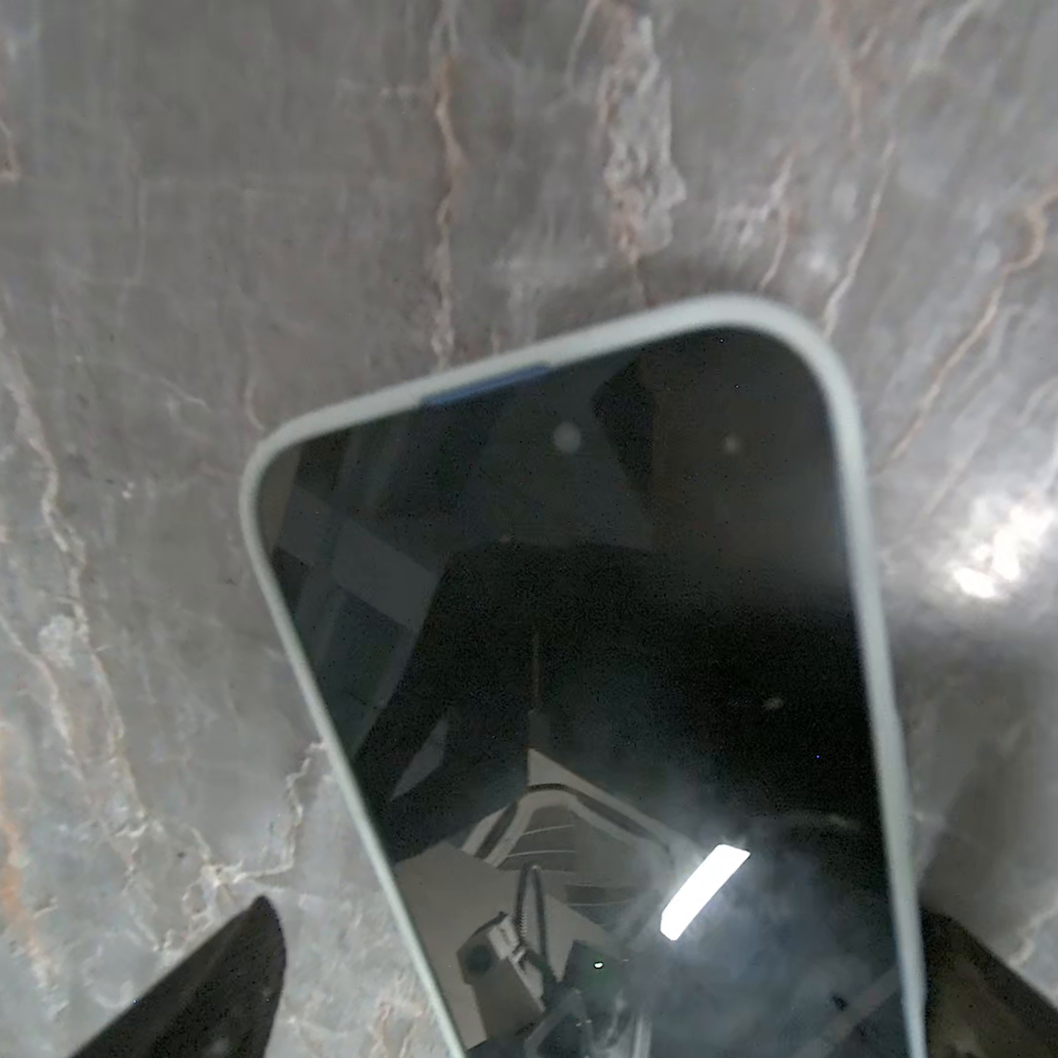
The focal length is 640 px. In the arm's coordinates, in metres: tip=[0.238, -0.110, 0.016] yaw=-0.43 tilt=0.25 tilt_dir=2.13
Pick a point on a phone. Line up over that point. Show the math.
Phone: pixel (563, 544)
Going straight down, the gripper lands at: (593, 930)
Error right in the image ≈ -0.005 m
Error up in the image ≈ 0.056 m
Image right, in the arm's axes = (cos(yaw), sin(yaw)) = (cos(-0.43), sin(-0.43)) = (0.909, -0.417)
Image up, in the arm's axes = (-sin(yaw), cos(yaw)) = (0.417, 0.909)
Move = error right × image right + error up × image up = -0.005 × (0.909, -0.417) + 0.056 × (0.417, 0.909) = (0.019, 0.053) m
Goal = tip + move = (0.238, -0.110) + (0.019, 0.053) = (0.257, -0.057) m
Distance to move = √(0.019² + 0.053²) = 0.056 m
Lined up already (within 0.02 m)? 0.056 ≥ 0.02, so no
